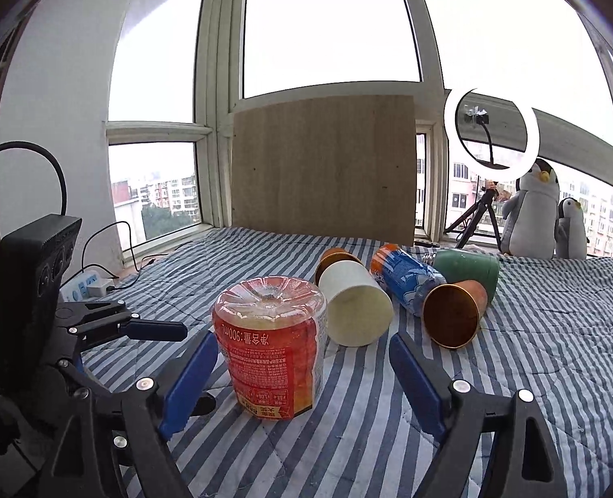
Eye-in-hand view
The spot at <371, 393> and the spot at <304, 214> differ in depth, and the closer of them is the spot at <371, 393>.
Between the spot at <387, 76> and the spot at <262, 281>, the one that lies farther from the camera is the spot at <387, 76>.
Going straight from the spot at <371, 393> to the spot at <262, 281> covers 5 in.
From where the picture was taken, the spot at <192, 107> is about 29 in away.
